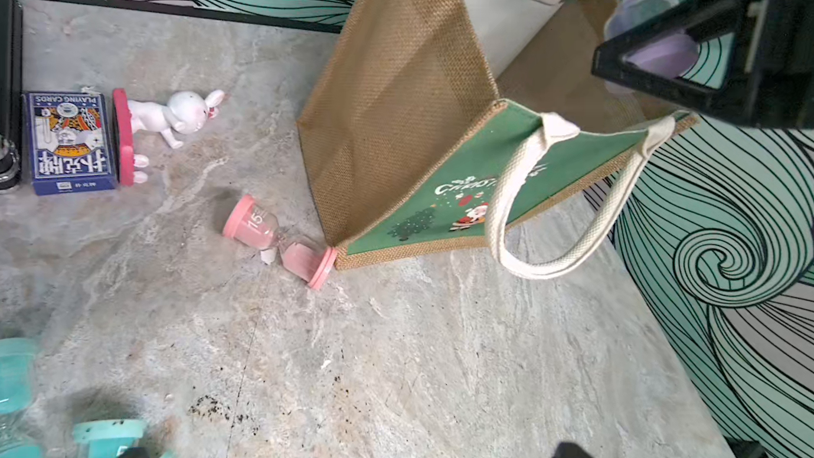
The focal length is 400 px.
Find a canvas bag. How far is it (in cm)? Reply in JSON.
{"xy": [435, 162], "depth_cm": 28.1}
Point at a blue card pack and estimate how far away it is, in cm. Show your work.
Pixel: (65, 120)
Edges: (65, 92), (74, 192)
Size in pixels = sqrt((74 - 65)^2 + (192 - 92)^2) = 100 px
Real size: about 9.0 cm
Depth = focal length * real size / size in pixels = 400 * 9.0 / 100 = 36.0 cm
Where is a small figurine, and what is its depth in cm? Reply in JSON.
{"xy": [190, 110], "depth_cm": 38.2}
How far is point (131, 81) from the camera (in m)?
0.411
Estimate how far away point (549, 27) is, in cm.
42.6
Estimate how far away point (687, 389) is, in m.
0.564
